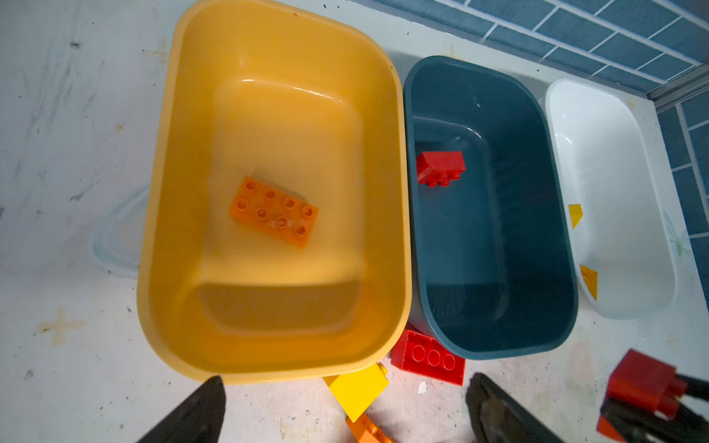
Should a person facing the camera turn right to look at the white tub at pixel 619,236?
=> no
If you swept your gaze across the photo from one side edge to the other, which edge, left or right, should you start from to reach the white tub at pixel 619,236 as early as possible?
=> right
